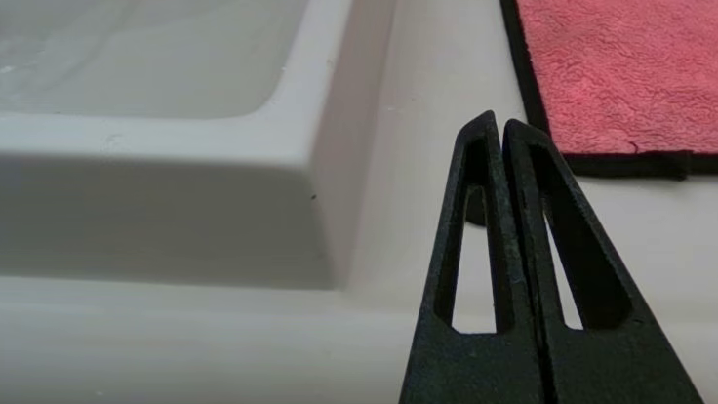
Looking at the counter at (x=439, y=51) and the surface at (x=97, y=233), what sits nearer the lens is the surface at (x=97, y=233).
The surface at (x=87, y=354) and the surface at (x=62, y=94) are 8.0 inches apart.
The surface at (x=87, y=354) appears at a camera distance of 7.5 inches.
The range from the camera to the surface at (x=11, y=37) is 16.3 inches.
